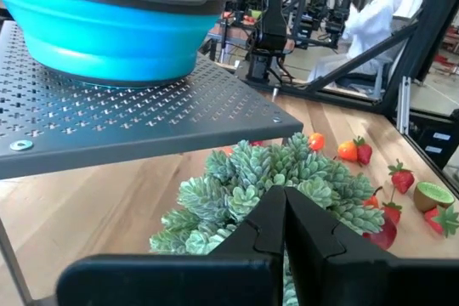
**Forward gap along the approach axis between gripper tips and the perforated metal stand near 63,124? (in millimetres)**
77

**Forward gap along the approach axis between gripper tips and the brownish-green kiwi near 431,195? (in millimetres)**
269

**Forward gap along the approach axis between gripper tips and the blue bowl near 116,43? (in millimetres)**
123

**Which way and how far, horizontally and vertically, to line the fingers up with the blue bowl? (in millimetres)**
left 115, then up 64

**which direction should the robot hand go, and how much, to face the perforated metal stand near 63,124 straight on
(in millimetres)**
left 137, then up 14

**Relative to the hand, does the brownish-green kiwi near 431,195 fall on the left or right?**
right

